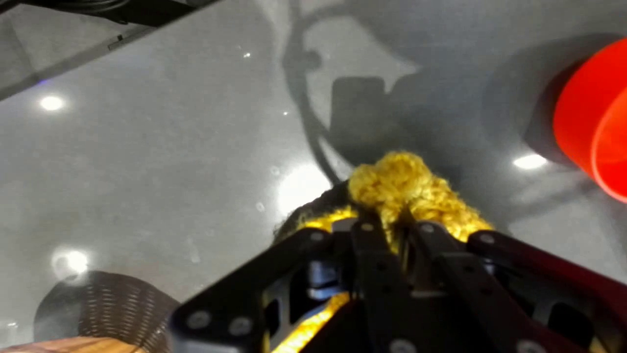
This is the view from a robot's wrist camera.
Q: What is the depth value of pixel 308,31, in mm? Number only.
A: 182
Q: Work out which of pixel 363,243 and the cloth at 396,179 is closer to the camera.
A: pixel 363,243
Q: How far does pixel 353,140 lie from the point of view of this shot, in mm? Number only.
A: 195
Q: What is the depth value of pixel 88,281, in mm? Number only.
A: 252
Q: What's the depth of pixel 516,70 in this frame, in mm? Number only.
A: 172
